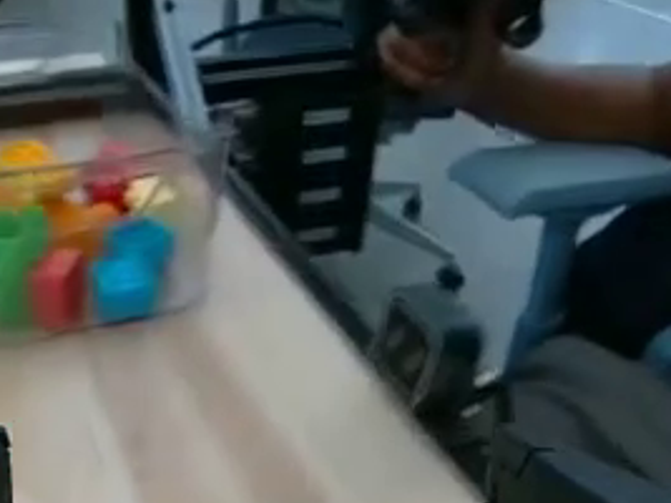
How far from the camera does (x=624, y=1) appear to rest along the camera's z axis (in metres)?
3.697

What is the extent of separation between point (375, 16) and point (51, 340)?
1.635 ft

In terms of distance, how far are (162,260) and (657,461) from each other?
0.417 metres

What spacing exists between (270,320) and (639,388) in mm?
389

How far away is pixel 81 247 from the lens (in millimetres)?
441

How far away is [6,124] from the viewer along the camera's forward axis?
0.668 metres

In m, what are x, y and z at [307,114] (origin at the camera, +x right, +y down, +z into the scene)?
(-0.030, -0.131, 0.808)

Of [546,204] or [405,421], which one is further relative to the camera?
[546,204]

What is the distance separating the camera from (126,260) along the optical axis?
1.473 ft

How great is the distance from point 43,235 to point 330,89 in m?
0.434

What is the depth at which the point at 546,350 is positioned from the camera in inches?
31.05

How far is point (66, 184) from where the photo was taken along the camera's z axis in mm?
429

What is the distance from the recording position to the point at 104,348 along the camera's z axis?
1.441ft

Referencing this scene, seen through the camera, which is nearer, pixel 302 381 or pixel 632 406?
pixel 302 381

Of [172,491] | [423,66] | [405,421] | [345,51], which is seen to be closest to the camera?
[172,491]

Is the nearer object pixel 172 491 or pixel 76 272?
pixel 172 491

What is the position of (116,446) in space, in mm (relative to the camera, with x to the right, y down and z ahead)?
(-105, 93, 375)

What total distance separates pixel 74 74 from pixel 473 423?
1.488 ft

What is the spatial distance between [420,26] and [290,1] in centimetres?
143.4

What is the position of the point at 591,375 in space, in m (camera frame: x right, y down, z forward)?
(0.215, 0.109, 0.744)

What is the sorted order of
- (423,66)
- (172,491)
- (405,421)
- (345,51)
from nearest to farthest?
(172,491) → (405,421) → (423,66) → (345,51)

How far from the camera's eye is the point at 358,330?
482 mm

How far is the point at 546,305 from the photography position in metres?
0.907
